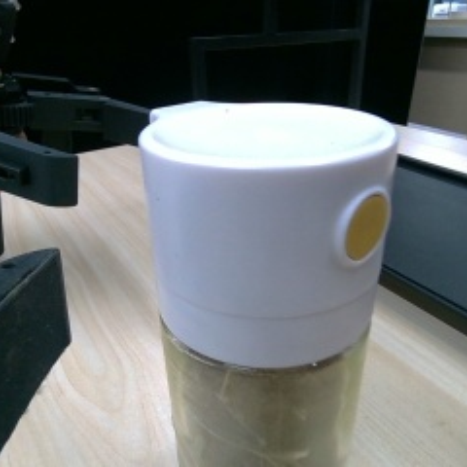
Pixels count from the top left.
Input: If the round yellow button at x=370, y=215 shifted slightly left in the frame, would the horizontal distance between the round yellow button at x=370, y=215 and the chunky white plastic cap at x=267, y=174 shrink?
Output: yes
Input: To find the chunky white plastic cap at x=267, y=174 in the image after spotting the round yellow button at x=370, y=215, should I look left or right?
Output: left
